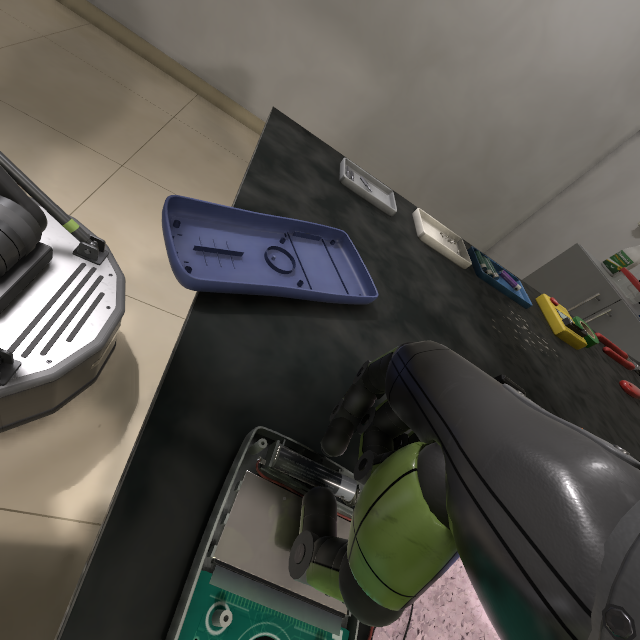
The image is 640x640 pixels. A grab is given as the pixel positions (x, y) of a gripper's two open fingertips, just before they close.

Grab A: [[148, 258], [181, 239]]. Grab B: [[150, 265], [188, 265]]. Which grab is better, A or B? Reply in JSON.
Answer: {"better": "B", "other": "off_balance"}

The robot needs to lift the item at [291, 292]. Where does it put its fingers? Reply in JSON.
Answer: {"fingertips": [[252, 206], [313, 253]]}

